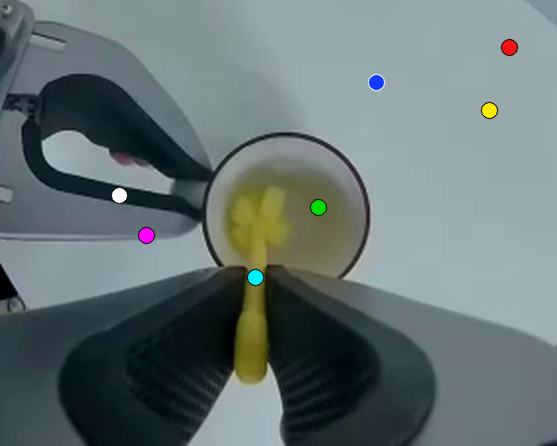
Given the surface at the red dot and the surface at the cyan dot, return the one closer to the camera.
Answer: surface at the cyan dot
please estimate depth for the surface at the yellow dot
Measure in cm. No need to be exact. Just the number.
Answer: 23
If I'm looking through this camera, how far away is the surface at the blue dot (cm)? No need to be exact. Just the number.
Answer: 23
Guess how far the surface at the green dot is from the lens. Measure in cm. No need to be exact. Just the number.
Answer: 15
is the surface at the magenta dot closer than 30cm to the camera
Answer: yes
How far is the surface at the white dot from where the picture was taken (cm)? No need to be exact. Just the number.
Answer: 12
